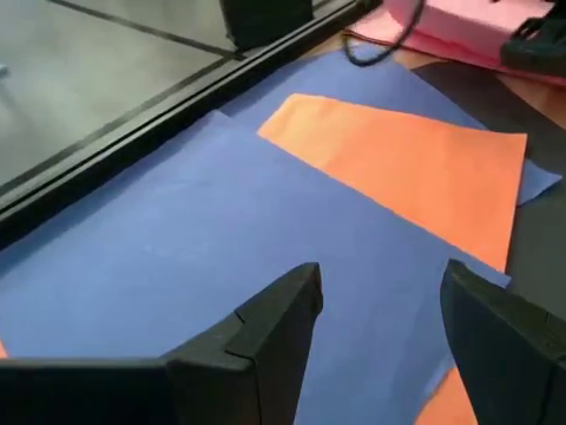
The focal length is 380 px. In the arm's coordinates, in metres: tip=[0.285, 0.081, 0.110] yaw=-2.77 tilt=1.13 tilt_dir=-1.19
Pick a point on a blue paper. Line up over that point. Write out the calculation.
Blue paper: at (157, 253)
Where the gripper would land: (368, 418)
Offset right in the image ≈ -0.146 m
Offset up in the image ≈ 0.112 m
Image right, in the arm's axes = (cos(yaw), sin(yaw)) = (cos(-2.77), sin(-2.77)) = (-0.932, -0.363)
Image up, in the arm's axes = (-sin(yaw), cos(yaw)) = (0.363, -0.932)
Move = offset right * image right + offset up * image up = -0.146 * (-0.932, -0.363) + 0.112 * (0.363, -0.932) = (0.177, -0.051) m
Target = tip + move = (0.285, 0.081) + (0.177, -0.051) = (0.462, 0.030) m
Distance to move = sqrt(0.177^2 + (-0.051)^2) = 0.184 m
Lined up before moving (within 0.02 m)? 0.184 >= 0.02, so no
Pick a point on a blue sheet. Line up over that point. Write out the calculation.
Blue sheet: at (382, 86)
Where the gripper would land: (368, 418)
Offset right in the image ≈ 0.033 m
Offset up in the image ≈ 0.327 m
Image right, in the arm's axes = (cos(yaw), sin(yaw)) = (cos(-2.77), sin(-2.77)) = (-0.932, -0.363)
Image up, in the arm's axes = (-sin(yaw), cos(yaw)) = (0.363, -0.932)
Move = offset right * image right + offset up * image up = 0.033 * (-0.932, -0.363) + 0.327 * (0.363, -0.932) = (0.088, -0.317) m
Target = tip + move = (0.285, 0.081) + (0.088, -0.317) = (0.373, -0.236) m
Distance to move = sqrt(0.088^2 + (-0.317)^2) = 0.329 m
Lined up before moving (within 0.02 m)? 0.329 >= 0.02, so no
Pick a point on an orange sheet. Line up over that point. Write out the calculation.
Orange sheet: at (435, 169)
Where the gripper would land: (368, 418)
Offset right in the image ≈ 0.066 m
Offset up in the image ≈ 0.189 m
Image right, in the arm's axes = (cos(yaw), sin(yaw)) = (cos(-2.77), sin(-2.77)) = (-0.932, -0.363)
Image up, in the arm's axes = (-sin(yaw), cos(yaw)) = (0.363, -0.932)
Move = offset right * image right + offset up * image up = 0.066 * (-0.932, -0.363) + 0.189 * (0.363, -0.932) = (0.007, -0.200) m
Target = tip + move = (0.285, 0.081) + (0.007, -0.200) = (0.292, -0.119) m
Distance to move = sqrt(0.007^2 + (-0.200)^2) = 0.200 m
Lined up before moving (within 0.02 m)? 0.200 >= 0.02, so no
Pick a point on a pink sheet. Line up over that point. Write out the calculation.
Pink sheet: at (467, 27)
Where the gripper would land: (368, 418)
Offset right in the image ≈ 0.123 m
Offset up in the image ≈ 0.357 m
Image right, in the arm's axes = (cos(yaw), sin(yaw)) = (cos(-2.77), sin(-2.77)) = (-0.932, -0.363)
Image up, in the arm's axes = (-sin(yaw), cos(yaw)) = (0.363, -0.932)
Move = offset right * image right + offset up * image up = 0.123 * (-0.932, -0.363) + 0.357 * (0.363, -0.932) = (0.015, -0.377) m
Target = tip + move = (0.285, 0.081) + (0.015, -0.377) = (0.300, -0.296) m
Distance to move = sqrt(0.015^2 + (-0.377)^2) = 0.377 m
Lined up before moving (within 0.02 m)? 0.377 >= 0.02, so no
